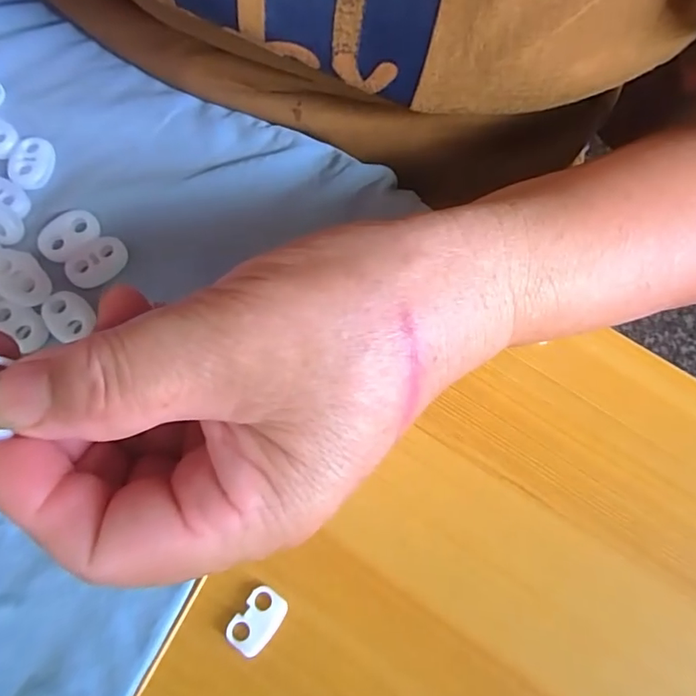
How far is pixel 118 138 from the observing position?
207mm

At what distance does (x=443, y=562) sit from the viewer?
0.161 metres

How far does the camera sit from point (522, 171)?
0.844 feet

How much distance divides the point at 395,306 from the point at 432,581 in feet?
0.325

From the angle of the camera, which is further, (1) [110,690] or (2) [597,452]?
(2) [597,452]

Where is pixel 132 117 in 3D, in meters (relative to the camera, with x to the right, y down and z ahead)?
(-0.089, -0.096, 0.210)

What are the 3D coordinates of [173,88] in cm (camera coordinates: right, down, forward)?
(-7.4, -11.0, 21.4)

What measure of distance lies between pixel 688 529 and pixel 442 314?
126 millimetres

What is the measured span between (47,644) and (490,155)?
26.1 cm

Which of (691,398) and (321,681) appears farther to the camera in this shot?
(691,398)

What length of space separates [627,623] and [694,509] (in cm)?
4.4

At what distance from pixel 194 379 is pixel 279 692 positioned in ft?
0.345

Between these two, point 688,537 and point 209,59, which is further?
point 209,59

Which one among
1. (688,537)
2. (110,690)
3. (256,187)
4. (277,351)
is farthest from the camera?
(256,187)

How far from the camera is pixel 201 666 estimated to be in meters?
0.149

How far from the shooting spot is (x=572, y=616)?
0.158m

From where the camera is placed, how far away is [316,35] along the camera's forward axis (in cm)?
14.8

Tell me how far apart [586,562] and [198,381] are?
0.137 m

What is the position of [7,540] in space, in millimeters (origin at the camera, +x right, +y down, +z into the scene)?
(-106, 60, 157)

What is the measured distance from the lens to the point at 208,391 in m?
0.104

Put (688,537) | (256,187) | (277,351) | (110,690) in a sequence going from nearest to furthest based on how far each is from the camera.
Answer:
1. (277,351)
2. (110,690)
3. (688,537)
4. (256,187)

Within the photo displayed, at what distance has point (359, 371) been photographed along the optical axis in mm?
105

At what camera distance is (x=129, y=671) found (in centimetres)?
14.5
